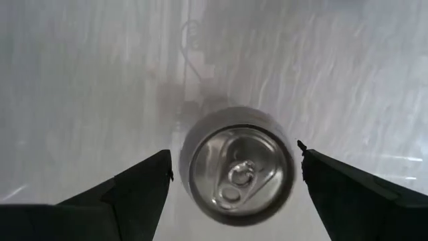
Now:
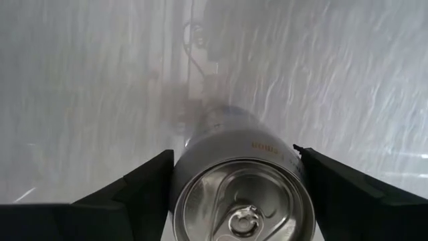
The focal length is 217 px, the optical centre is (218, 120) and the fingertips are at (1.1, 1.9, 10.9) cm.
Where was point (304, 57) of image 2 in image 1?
[294, 57]
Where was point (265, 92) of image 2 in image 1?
[257, 89]
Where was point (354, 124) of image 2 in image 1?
[336, 119]
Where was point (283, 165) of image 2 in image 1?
[270, 129]
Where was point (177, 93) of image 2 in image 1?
[174, 92]
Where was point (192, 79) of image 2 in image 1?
[188, 80]
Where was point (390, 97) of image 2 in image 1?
[367, 95]
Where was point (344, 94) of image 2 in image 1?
[328, 91]
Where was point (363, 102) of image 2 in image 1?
[344, 99]
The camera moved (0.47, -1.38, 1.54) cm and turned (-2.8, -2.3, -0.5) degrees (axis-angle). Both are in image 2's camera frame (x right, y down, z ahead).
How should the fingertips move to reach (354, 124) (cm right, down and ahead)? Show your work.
Match in image 1: (336, 119)
Lens distortion: small
Without the rotation = (336, 119) rotated by (2.8, 2.3, 0.5) degrees = (348, 109)
Shift in y = 109 - 124 = -15 px
Pixels from centre = 109 - 120 = -11 px
Depth = (focal length * move down - pixels from centre * move ahead) / shift = (217 * (-1.38) - (-11) * 1.54) / (-15) = (-299.46 - (-16.94)) / (-15) = -282.52 / (-15) = 18.8 cm
Right of the camera = (x - centre x) * depth / focal length = (354 - 218) * 18.8 / 217 = 11.8 cm
Down from the camera = (y - centre y) * depth / focal length = (124 - 120) * 18.8 / 217 = 0.3 cm
Offset = (right, down, depth) - fingertips = (11.8, 0.3, 18.8) - (1.1, 1.9, 10.9) = (10.7, -1.6, 7.9) cm
If I closed now, would that point be between the fingertips? no
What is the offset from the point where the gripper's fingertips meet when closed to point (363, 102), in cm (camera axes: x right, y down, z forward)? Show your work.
Match in image 1: (344, 99)
Lens distortion: small
Without the rotation = (344, 99) rotated by (2.8, 2.3, 0.5) degrees = (357, 89)
Shift in y = 89 - 102 = -13 px
Pixels from centre = 89 - 120 = -31 px
Depth = (focal length * move down - pixels from centre * move ahead) / shift = (217 * (-1.38) - (-31) * 1.54) / (-13) = (-299.46 - (-47.74)) / (-13) = -251.72 / (-13) = 19.4 cm
Right of the camera = (x - centre x) * depth / focal length = (363 - 218) * 19.4 / 217 = 13.0 cm
Down from the camera = (y - centre y) * depth / focal length = (102 - 120) * 19.4 / 217 = -1.6 cm
Offset = (right, down, depth) - fingertips = (13.0, -1.6, 19.4) - (1.1, 1.9, 10.9) = (11.9, -3.5, 8.5) cm
If I closed now, would that point be between the fingertips? no
